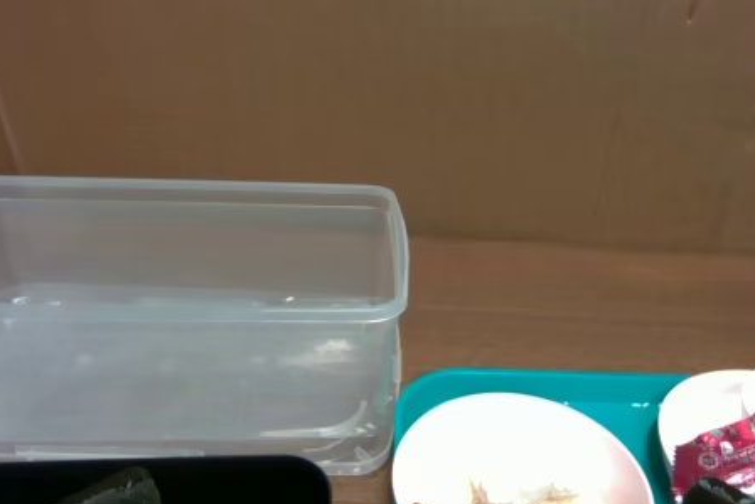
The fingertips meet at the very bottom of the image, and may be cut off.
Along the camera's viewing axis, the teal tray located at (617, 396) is 38 centimetres out.
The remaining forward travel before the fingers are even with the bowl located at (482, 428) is 17 centimetres.
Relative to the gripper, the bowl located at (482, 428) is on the right.
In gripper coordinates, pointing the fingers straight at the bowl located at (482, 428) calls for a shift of 3 centimetres to the right and 12 centimetres down.
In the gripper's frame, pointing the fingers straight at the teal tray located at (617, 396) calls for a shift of 14 centimetres to the right and 15 centimetres down.
